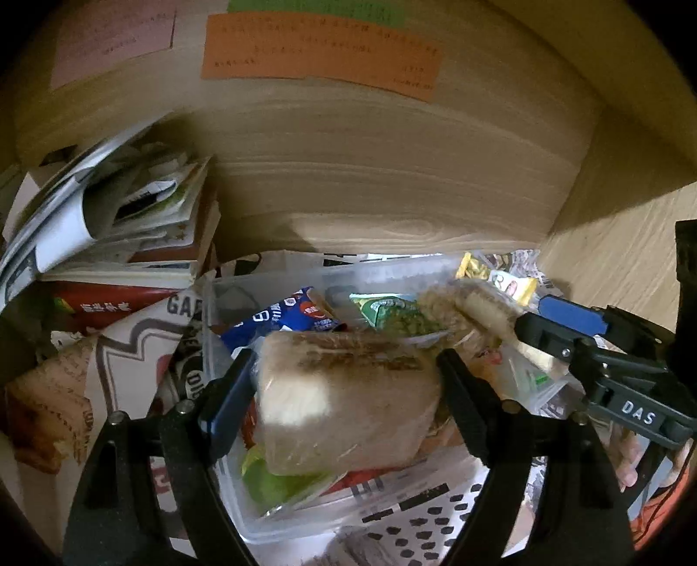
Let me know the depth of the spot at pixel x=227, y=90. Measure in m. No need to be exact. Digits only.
0.16
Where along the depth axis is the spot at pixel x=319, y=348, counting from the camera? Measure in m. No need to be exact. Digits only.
0.09
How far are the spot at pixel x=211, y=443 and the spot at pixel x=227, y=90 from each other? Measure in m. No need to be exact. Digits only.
0.23
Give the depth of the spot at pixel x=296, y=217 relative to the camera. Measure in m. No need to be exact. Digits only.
0.26
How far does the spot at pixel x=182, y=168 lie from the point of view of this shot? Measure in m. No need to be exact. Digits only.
0.15
